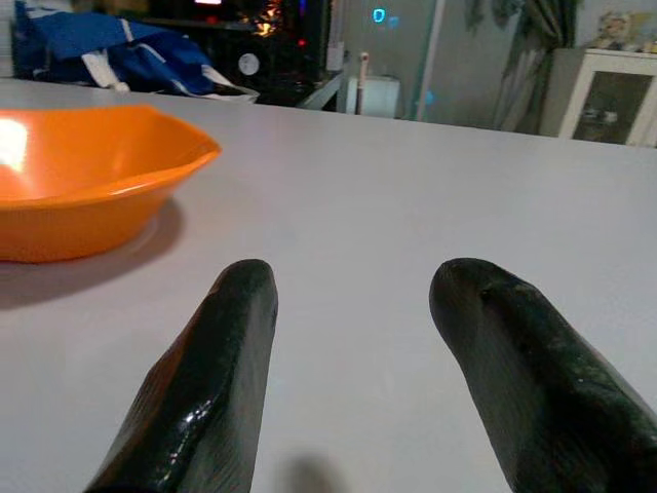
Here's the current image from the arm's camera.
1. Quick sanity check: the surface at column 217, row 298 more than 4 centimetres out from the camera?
Yes
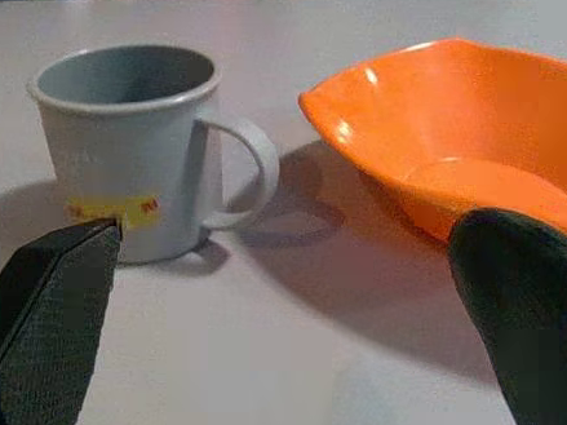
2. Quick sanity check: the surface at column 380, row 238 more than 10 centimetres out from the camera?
Yes
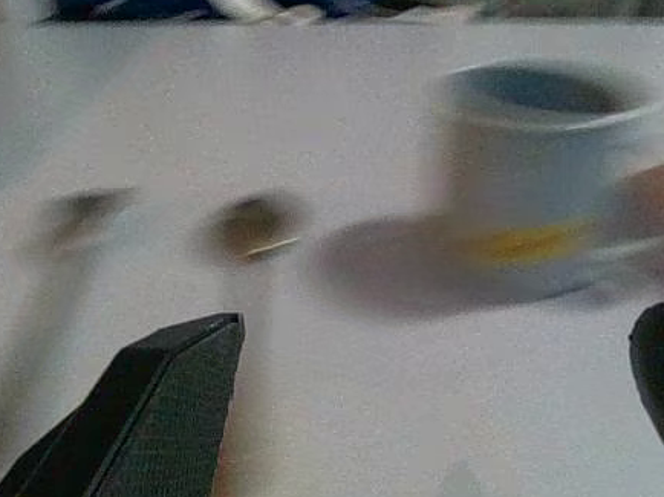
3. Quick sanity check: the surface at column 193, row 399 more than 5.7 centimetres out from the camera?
Yes
